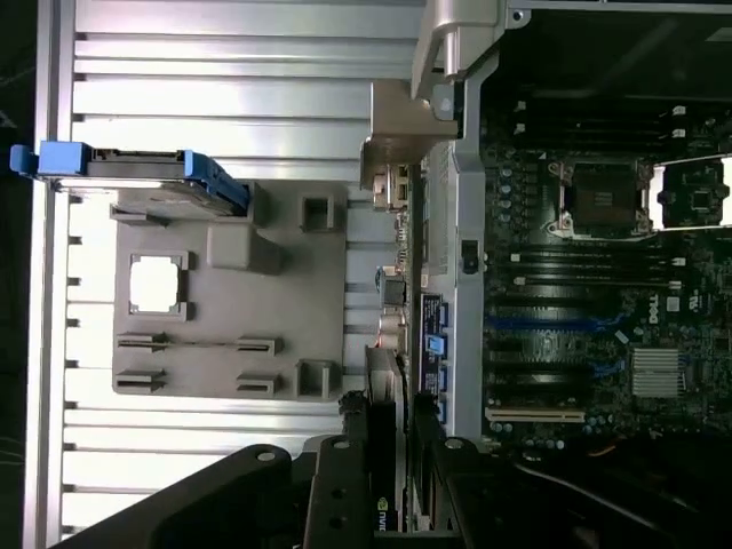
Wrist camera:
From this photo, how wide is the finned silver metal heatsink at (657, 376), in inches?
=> 1.7 in
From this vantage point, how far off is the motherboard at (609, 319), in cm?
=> 41.1 cm
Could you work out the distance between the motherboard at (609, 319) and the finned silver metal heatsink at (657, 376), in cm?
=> 6.7 cm
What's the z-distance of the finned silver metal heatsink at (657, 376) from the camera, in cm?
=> 40.6 cm
